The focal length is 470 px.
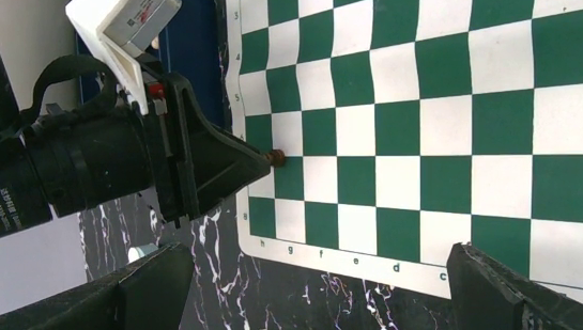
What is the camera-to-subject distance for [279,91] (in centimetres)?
40.0

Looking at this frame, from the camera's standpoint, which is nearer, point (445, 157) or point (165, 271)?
point (165, 271)

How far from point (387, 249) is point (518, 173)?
110 mm

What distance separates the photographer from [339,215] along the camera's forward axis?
1.180ft

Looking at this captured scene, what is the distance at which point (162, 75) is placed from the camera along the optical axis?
28.8 centimetres

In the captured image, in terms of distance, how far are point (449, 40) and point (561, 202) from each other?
118 mm

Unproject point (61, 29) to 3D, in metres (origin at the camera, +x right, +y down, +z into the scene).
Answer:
(-0.277, -0.164, 0.607)

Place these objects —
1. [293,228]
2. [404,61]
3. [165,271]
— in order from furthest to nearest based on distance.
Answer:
[293,228] → [404,61] → [165,271]

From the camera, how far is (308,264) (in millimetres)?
389

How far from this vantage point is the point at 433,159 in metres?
0.297

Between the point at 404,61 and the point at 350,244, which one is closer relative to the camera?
the point at 404,61

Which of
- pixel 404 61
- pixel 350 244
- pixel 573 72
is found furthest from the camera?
pixel 350 244

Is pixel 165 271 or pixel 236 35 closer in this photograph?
pixel 165 271

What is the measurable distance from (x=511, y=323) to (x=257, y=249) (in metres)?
0.360

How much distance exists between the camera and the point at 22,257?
0.749m

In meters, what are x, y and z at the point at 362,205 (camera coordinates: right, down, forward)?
(0.053, 0.031, 0.343)

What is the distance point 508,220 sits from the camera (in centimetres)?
26.2

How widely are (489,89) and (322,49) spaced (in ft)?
0.457

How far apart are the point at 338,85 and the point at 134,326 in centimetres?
27.0

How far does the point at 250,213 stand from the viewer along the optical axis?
0.441m

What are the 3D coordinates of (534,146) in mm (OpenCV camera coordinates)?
(137, -11, 249)

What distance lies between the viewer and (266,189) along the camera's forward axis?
422 mm

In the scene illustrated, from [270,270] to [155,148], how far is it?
18.8 centimetres
